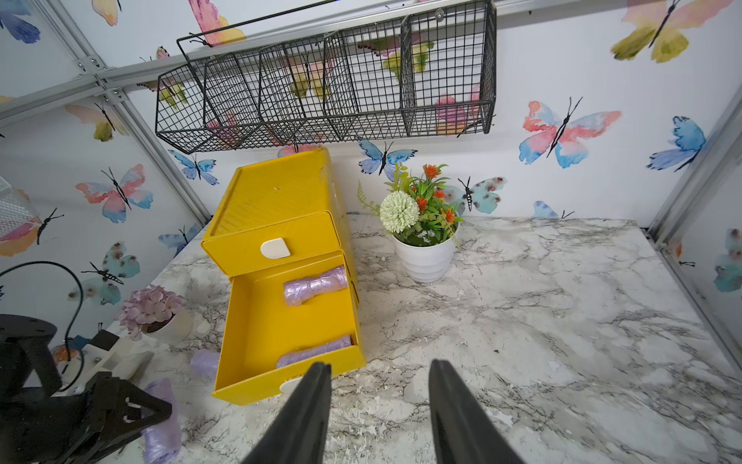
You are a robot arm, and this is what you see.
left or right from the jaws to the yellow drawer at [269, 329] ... left
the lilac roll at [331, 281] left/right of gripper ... left
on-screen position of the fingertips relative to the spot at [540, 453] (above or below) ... above
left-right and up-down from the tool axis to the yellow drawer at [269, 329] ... left: 17 centimeters, then down: 23 centimeters
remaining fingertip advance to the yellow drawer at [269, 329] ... 24 centimeters
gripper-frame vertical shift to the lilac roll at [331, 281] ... down: 17 centimeters
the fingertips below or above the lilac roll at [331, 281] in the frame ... below
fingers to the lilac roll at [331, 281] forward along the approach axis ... 28 centimeters
